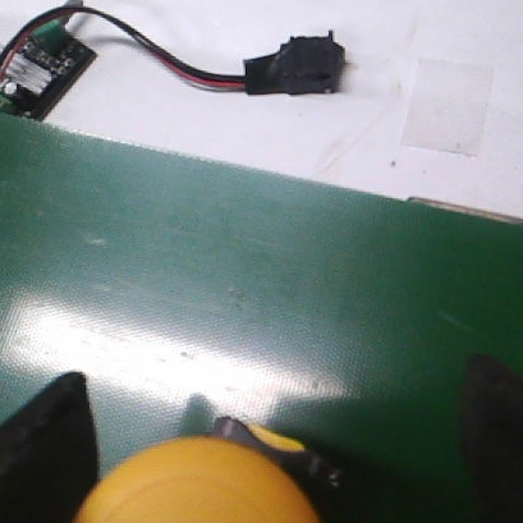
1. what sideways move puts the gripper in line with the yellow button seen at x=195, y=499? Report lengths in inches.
left: 0.5
